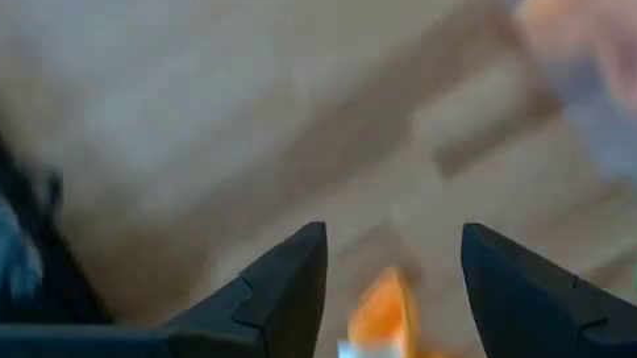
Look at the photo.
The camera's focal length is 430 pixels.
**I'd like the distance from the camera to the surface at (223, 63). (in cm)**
26.0 centimetres

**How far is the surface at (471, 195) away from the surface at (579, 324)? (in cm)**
19.6 centimetres

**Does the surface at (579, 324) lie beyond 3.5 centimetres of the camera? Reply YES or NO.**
YES

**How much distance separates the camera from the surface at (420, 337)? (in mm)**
256 millimetres

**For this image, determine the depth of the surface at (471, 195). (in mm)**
245 millimetres

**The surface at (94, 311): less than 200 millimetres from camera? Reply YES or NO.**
NO

